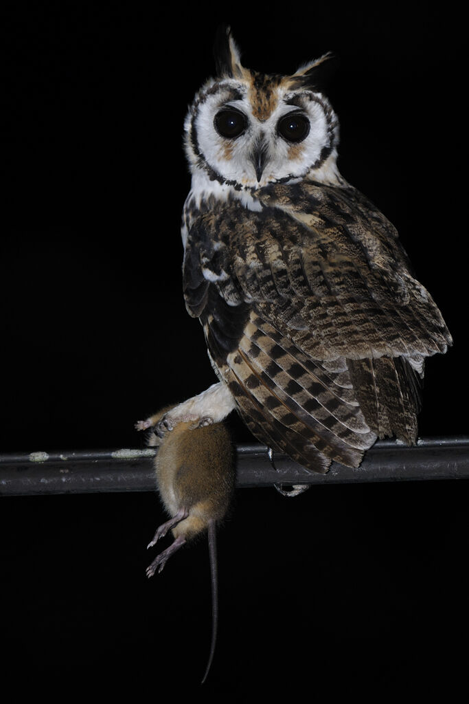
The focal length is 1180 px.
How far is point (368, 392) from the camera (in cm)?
82.6
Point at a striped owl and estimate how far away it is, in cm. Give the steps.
Position in the image: (295, 276)
Endpoints: (225, 33), (351, 466)
Span in the image = √((351 - 225)² + (466 - 33)²) = 451 px
Physical span ≈ 33.9 cm
Distance = focal length · physical span / span in the image = 1180 · 33.9 / 451 = 88.7 cm
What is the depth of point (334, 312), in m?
0.851
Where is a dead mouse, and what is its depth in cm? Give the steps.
Position in the image: (193, 489)
Endpoints: (172, 407), (203, 681)
Span in the image = √((203 - 172)² + (681 - 407)²) = 276 px
Physical span ≈ 20.1 cm
Distance = focal length · physical span / span in the image = 1180 · 20.1 / 276 = 85.9 cm
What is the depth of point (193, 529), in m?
0.860
